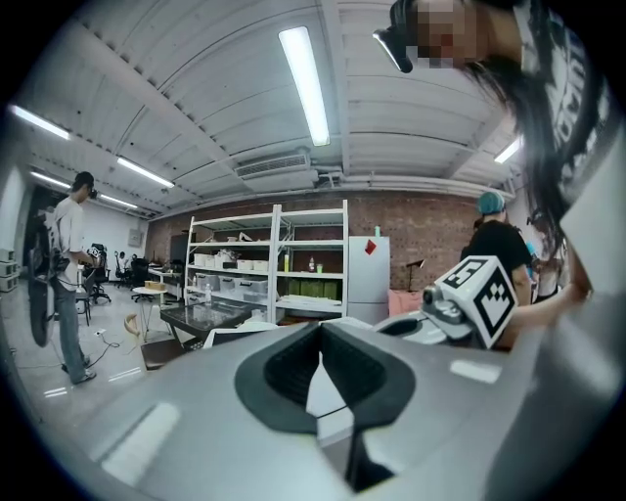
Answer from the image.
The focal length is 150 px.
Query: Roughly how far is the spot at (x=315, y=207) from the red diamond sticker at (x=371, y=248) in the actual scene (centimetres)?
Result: approx. 140 cm
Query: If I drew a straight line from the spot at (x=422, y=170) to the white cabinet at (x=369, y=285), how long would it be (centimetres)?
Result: approx. 247 cm
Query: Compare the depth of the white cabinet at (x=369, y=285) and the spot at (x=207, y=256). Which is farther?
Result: the spot at (x=207, y=256)
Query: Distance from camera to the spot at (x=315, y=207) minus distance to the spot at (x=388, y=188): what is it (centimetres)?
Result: approx. 44 cm
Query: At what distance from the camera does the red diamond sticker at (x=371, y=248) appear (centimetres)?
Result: approx. 186 cm
